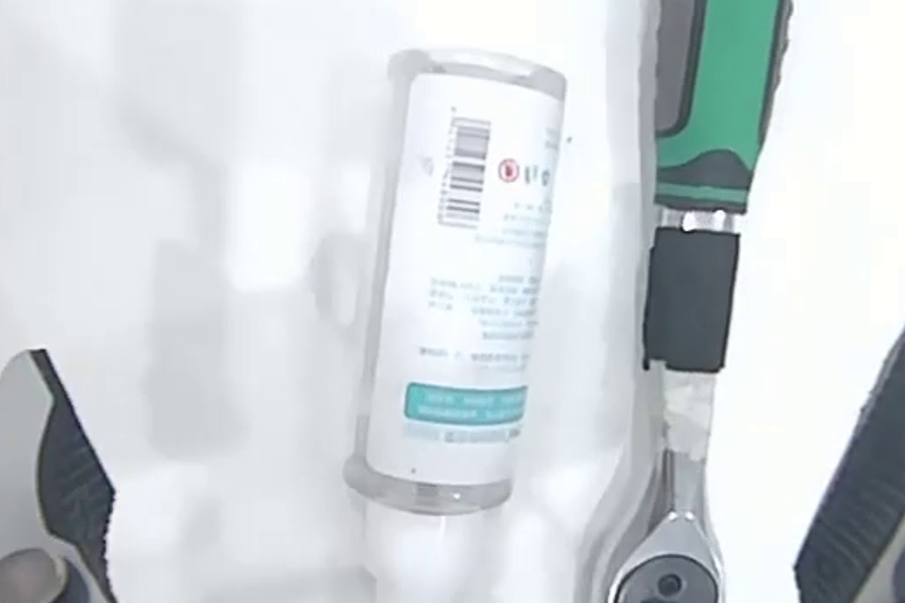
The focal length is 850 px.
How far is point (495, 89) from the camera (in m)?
0.18
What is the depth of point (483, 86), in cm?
18.0
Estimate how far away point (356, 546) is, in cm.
21.6
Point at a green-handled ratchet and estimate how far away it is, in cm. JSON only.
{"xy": [648, 593], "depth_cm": 19.6}
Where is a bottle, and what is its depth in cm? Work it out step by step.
Location: (455, 282)
Edge pixels: (363, 356), (527, 374)
Size in the image = √((527 - 363)² + (374 - 356)²) = 165 px
Actual size ≈ 3.7 cm
Distance from the camera = focal length × actual size / size in the image = 850 × 3.7 / 165 = 19.1 cm
